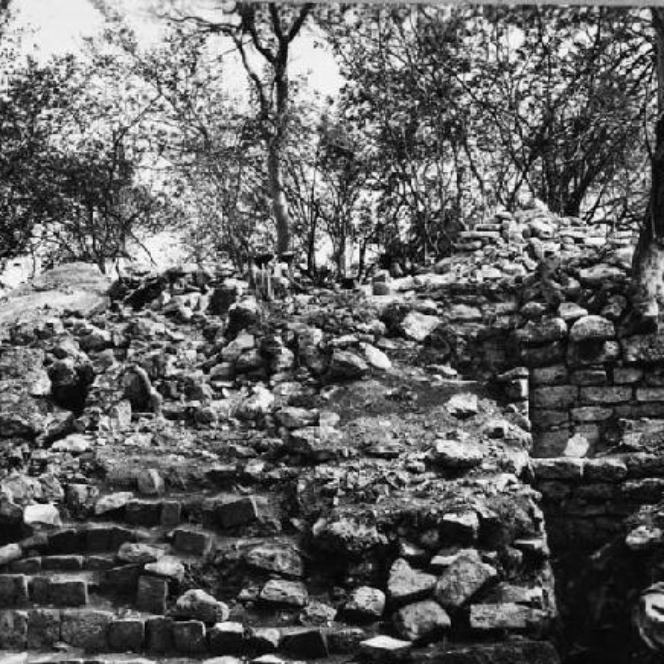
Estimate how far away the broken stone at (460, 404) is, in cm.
551.2
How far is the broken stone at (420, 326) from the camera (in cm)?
635.5
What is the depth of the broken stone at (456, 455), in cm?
491.4
